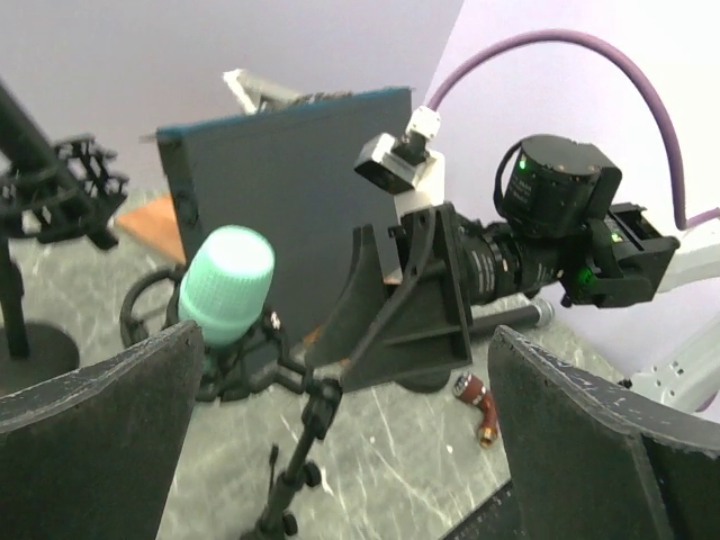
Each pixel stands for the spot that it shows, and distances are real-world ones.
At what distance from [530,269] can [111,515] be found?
1.039ft

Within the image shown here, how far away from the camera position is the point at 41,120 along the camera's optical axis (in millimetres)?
674

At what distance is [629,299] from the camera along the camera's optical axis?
0.367m

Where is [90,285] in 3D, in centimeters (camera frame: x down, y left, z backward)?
(2.0, 36.0, -65.0)

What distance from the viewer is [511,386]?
12.4cm

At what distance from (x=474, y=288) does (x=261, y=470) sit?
342mm

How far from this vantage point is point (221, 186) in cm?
49.7

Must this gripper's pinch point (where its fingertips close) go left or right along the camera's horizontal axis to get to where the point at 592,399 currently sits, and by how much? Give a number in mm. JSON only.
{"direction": "right", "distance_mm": 46}

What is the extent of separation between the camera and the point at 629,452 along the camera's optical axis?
2.70 inches

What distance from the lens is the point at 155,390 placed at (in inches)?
4.48

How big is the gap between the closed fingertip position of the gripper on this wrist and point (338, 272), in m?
0.551

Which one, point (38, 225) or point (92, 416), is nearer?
point (92, 416)

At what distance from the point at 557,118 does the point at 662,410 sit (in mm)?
926

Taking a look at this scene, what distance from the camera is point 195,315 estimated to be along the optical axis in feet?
0.834

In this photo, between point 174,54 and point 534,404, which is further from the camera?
point 174,54

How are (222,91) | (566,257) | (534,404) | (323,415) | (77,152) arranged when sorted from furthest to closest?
(222,91) → (77,152) → (566,257) → (323,415) → (534,404)

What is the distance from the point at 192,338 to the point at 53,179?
0.319m

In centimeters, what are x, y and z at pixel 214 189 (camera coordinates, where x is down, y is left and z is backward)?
(-8.1, 14.6, -49.1)

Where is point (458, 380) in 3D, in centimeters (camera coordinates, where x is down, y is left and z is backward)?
(16.0, -14.3, -70.1)

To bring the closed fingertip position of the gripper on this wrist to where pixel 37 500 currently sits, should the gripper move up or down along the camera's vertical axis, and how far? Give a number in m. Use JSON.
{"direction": "down", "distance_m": 0.017}

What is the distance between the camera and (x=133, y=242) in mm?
733

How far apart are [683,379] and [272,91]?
0.608 metres

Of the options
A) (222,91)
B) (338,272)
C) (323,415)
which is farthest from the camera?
(222,91)

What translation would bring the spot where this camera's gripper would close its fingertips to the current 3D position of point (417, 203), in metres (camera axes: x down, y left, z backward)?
(-0.065, -0.045, -0.193)

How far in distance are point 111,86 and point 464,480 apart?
72.6cm

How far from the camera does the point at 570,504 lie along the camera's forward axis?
0.288 ft

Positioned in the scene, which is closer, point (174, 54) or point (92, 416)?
point (92, 416)
